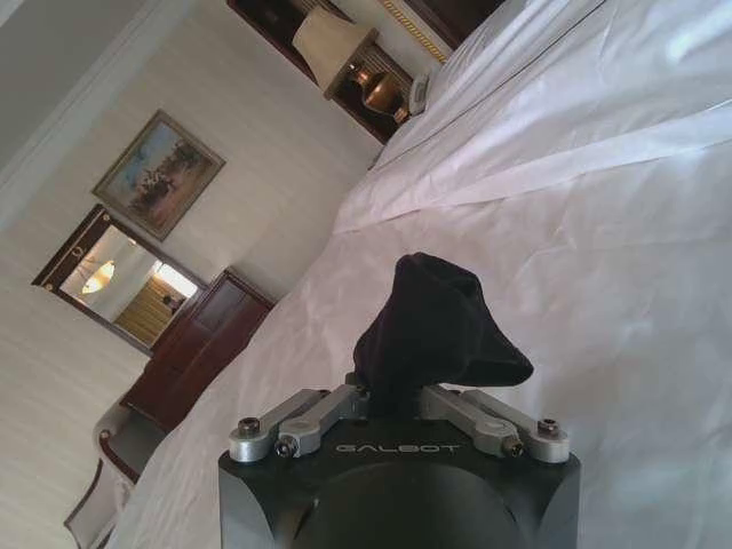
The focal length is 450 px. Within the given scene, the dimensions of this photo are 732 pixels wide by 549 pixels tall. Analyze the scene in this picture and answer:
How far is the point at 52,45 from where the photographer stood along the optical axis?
270.0 cm

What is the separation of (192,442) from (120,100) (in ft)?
10.094

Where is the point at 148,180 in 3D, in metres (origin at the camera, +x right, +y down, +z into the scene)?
(-1.623, -0.751, 3.392)

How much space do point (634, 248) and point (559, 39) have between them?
1.115 feet

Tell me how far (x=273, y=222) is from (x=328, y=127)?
0.897 metres

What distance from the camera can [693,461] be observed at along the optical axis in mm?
206

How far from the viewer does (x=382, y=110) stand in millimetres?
2473

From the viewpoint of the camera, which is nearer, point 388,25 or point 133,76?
point 388,25

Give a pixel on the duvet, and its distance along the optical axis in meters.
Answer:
(618,229), 0.351 meters

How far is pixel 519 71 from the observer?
612 millimetres

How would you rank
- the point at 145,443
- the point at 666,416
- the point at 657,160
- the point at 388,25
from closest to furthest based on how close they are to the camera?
the point at 666,416, the point at 657,160, the point at 388,25, the point at 145,443

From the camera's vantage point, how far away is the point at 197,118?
3437 mm

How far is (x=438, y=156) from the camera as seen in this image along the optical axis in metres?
0.765

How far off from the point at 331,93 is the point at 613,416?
8.001ft

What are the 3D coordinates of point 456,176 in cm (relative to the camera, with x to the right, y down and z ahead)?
(14.5, -15.5, 68.0)

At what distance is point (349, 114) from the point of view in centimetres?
364.3

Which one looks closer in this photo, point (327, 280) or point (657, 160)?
point (657, 160)

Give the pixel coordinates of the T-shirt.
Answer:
(440, 325)

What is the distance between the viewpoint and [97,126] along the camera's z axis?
3.297 meters
